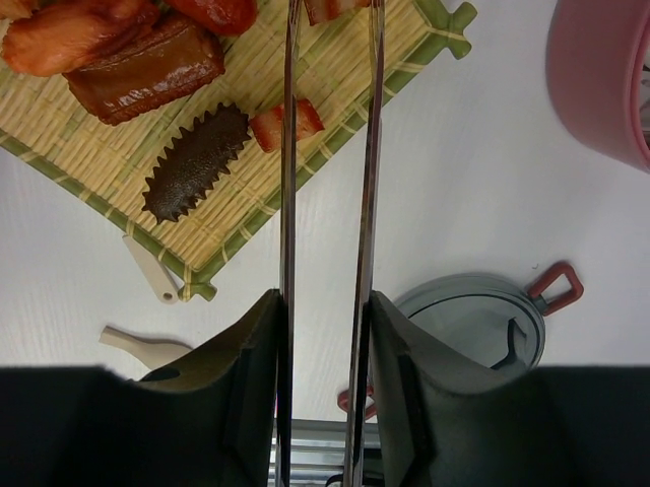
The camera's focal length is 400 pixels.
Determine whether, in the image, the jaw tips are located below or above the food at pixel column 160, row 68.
below

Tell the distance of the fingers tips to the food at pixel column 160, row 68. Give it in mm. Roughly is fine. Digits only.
136

